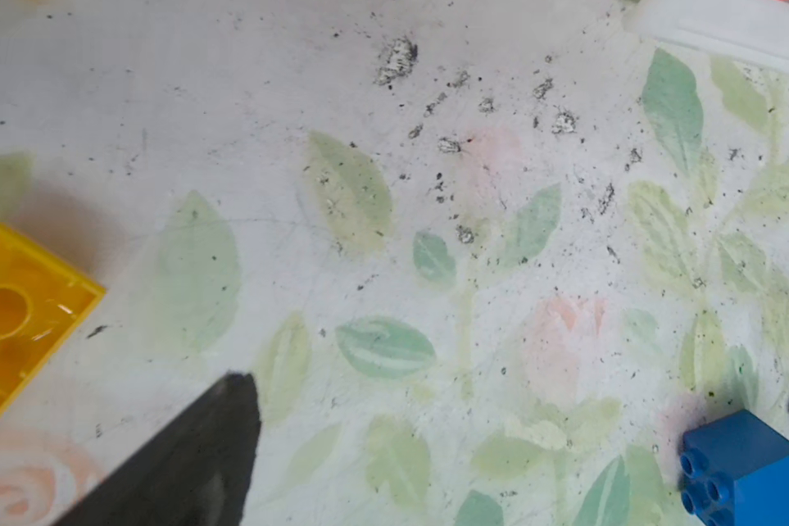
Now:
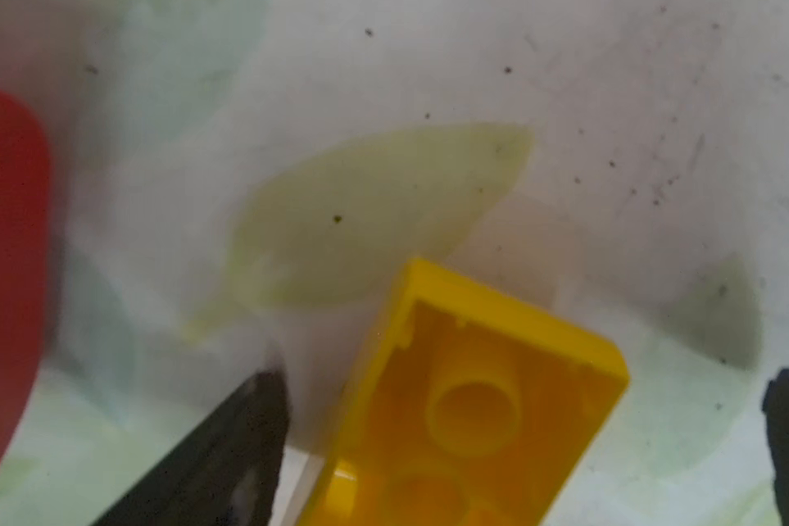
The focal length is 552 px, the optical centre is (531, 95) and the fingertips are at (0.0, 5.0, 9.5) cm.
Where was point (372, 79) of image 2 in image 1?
out of view
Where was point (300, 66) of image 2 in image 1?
out of view
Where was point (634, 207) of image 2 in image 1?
[115, 180]
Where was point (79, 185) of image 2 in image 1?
out of view
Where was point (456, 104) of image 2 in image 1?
out of view
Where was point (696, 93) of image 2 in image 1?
[130, 108]
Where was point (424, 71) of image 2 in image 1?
out of view
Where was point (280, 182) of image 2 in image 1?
out of view
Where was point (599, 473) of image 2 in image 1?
[156, 363]
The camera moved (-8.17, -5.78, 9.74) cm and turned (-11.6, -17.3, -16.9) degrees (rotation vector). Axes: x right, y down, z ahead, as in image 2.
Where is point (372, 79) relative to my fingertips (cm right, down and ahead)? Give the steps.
Same point in image 1: out of view, so can't triangulate
Depth by eye ≈ 8.2 cm
Right of the camera = (x - centre x) · depth / focal length = (372 - 531) · 8.2 / 552 = -2.4 cm
Down from the camera = (y - centre y) · depth / focal length = (79 - 95) · 8.2 / 552 = -0.2 cm
Offset = (right, down, depth) - fingertips = (-2.4, -0.2, 8.2) - (0.0, 5.0, 9.5) = (-2.4, -5.2, -1.3) cm
Would the fingertips close on that exact spot? no
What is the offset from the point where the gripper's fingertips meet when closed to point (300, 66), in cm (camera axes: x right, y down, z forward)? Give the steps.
Same point in image 1: out of view, so can't triangulate
Depth by eye ≈ 8.0 cm
Right of the camera = (x - centre x) · depth / focal length = (300 - 531) · 8.0 / 552 = -3.3 cm
Down from the camera = (y - centre y) · depth / focal length = (66 - 95) · 8.0 / 552 = -0.4 cm
Offset = (right, down, depth) - fingertips = (-3.3, -0.4, 8.0) - (0.0, 5.0, 9.5) = (-3.3, -5.4, -1.5) cm
Would the fingertips close on that exact spot? no
